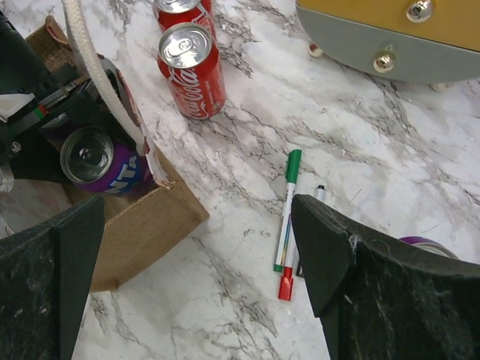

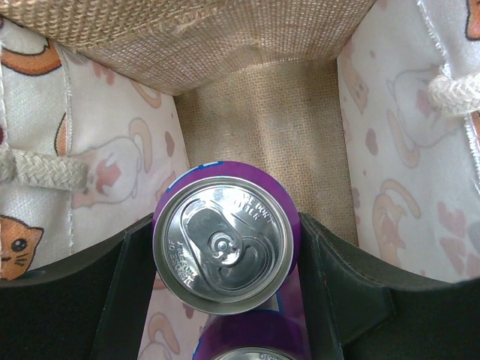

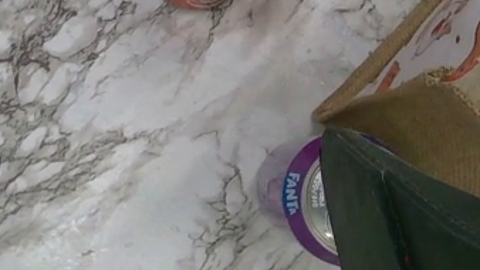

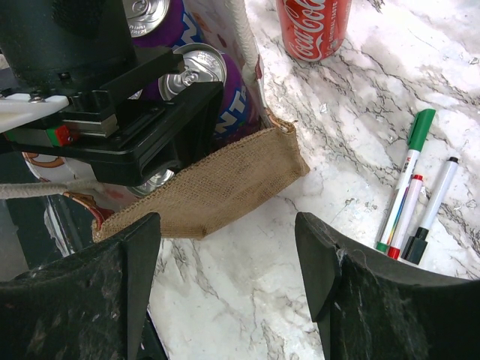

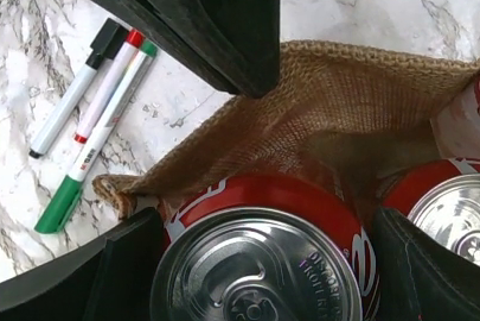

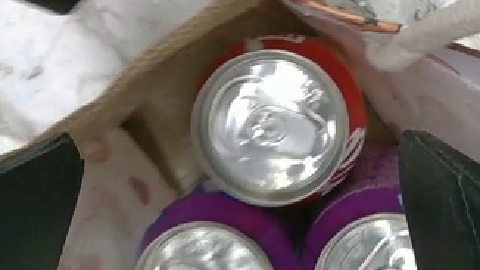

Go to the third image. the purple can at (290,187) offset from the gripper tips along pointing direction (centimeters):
4.7
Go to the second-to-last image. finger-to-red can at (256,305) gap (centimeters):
3.9
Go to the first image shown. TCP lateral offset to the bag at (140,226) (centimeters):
5.3 to the left
